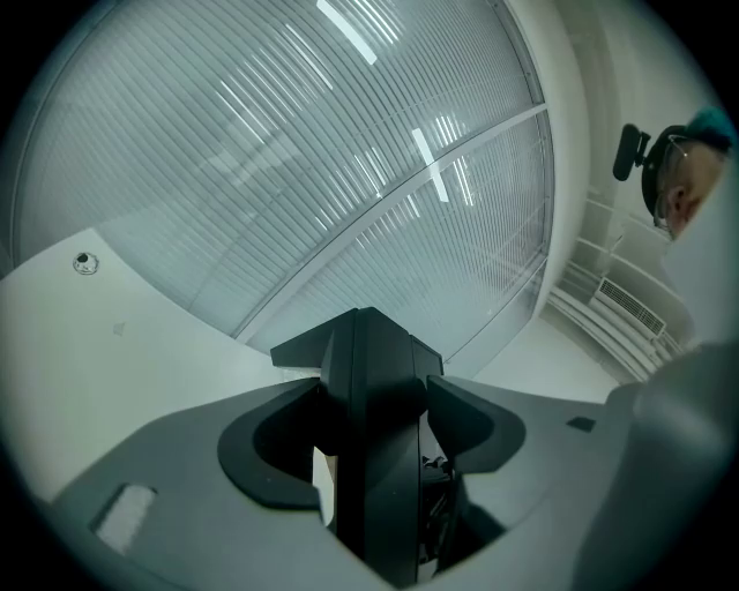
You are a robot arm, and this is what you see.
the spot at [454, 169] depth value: 429 mm
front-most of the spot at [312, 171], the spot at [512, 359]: the spot at [312, 171]
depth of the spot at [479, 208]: 544 mm
